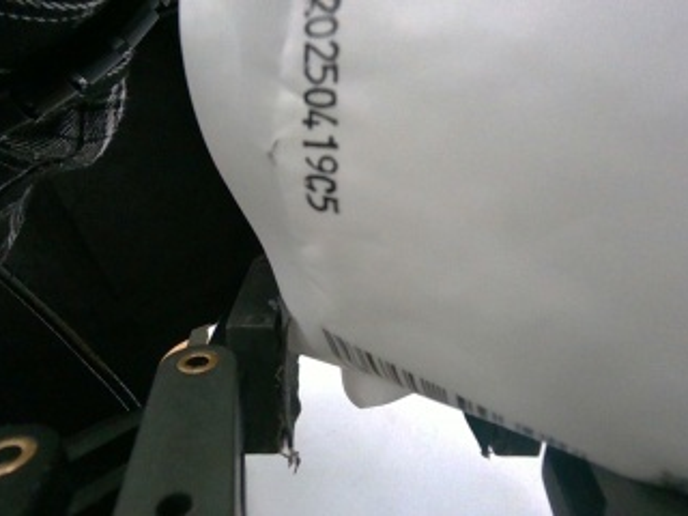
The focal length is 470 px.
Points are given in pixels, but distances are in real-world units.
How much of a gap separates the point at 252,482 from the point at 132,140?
0.820m

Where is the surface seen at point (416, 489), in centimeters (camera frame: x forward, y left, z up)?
(20.6, -3.2, -10.2)

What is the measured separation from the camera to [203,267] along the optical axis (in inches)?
39.55

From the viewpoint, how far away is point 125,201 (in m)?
0.920

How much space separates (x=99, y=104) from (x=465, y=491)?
0.213m

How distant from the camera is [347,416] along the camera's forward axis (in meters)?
0.257

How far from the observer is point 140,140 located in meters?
0.894

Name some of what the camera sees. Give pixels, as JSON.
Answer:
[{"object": "bag", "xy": [545, 194]}]

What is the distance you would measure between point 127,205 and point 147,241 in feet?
0.273

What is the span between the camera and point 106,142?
0.185 meters

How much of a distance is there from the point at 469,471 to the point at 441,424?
3.0cm

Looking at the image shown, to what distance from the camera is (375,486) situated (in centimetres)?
21.3

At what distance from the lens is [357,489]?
0.706ft

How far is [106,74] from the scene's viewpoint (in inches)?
6.20

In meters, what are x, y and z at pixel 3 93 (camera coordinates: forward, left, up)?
(0.140, 0.105, 0.051)
